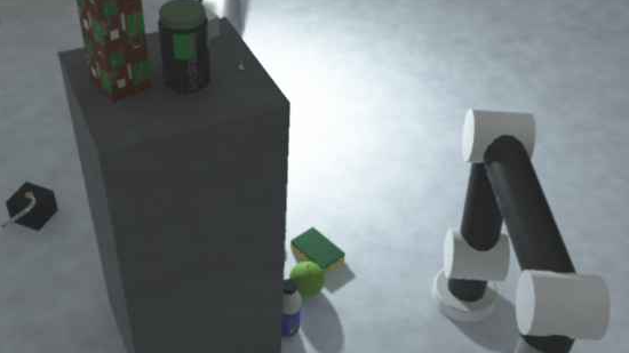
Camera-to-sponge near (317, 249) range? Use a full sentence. The camera is separated from the sponge near (317, 249) by 1.73 m.
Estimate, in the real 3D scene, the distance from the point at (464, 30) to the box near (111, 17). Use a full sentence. The point at (464, 30) and the box near (111, 17) are 1.72 m apart.
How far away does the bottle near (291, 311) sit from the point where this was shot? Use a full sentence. The depth at the bottle near (291, 311) is 1.50 m.
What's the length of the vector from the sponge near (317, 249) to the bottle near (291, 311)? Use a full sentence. From the sponge near (317, 249) to the bottle near (291, 311) it is 0.25 m.
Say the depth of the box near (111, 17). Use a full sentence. The box near (111, 17) lies at roughly 1.01 m from the camera.
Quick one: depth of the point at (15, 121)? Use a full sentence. The point at (15, 121) sits 2.06 m from the camera.
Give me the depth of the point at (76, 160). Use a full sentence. The point at (76, 160) lies at roughly 1.95 m from the camera.
